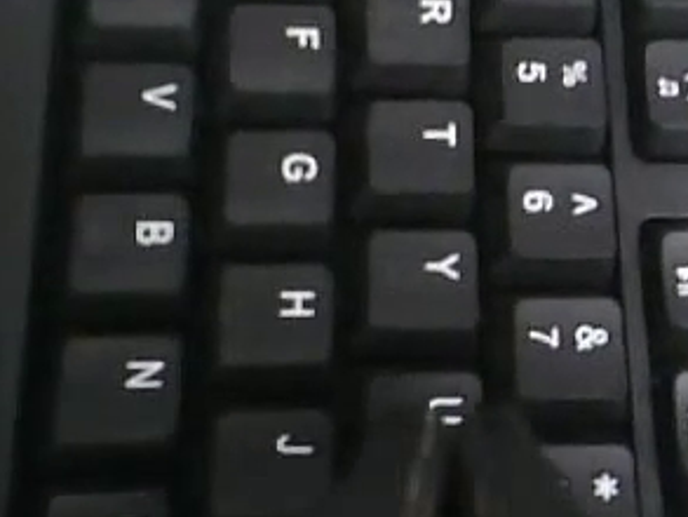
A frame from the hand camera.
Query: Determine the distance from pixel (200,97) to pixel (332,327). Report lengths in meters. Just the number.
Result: 0.037
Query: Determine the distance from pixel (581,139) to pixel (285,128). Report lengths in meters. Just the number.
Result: 0.041
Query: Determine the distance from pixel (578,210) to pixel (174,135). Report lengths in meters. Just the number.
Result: 0.055
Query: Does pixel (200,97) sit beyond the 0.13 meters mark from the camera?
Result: yes
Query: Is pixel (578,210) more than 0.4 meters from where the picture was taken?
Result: no
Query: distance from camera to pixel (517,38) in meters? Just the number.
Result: 0.163
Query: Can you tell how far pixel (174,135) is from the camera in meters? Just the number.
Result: 0.157
